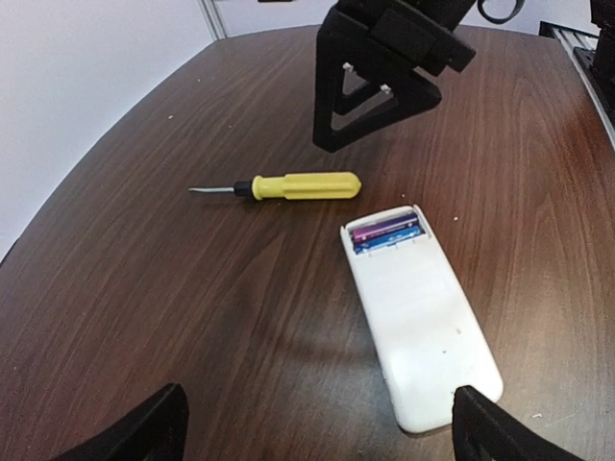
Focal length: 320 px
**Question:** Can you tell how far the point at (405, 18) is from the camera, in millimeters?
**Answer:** Approx. 112 millimeters.

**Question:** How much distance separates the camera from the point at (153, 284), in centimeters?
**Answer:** Approx. 23.1 centimeters.

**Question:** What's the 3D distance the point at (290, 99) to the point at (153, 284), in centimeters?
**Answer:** Approx. 25.2 centimeters.

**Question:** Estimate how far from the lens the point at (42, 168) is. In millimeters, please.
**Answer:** Approx. 386 millimeters.

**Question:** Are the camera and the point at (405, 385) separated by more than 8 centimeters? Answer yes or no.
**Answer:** Yes.

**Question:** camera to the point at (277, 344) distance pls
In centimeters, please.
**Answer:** Approx. 18.2 centimeters.

